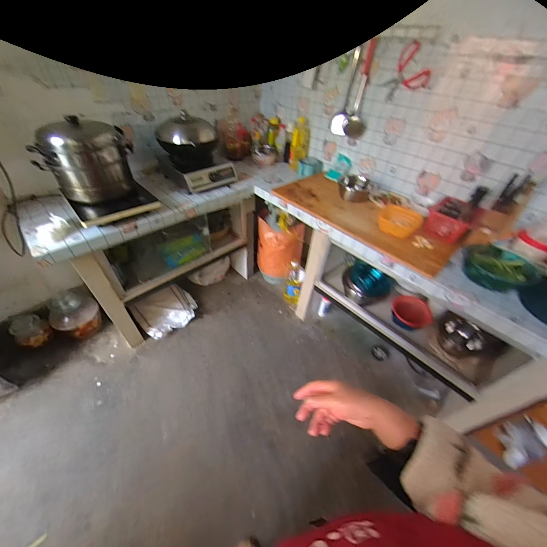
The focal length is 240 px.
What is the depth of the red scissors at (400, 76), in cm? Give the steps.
Edge pixels: (382, 86), (430, 69)
Physical span across the line of sight ≈ 22.0 cm
Span in the image = √((430 - 382)² + (86 - 69)²) = 51 px
Depth = focal length × physical span / span in the image = 240 × 22.0 / 51 = 103.5 cm
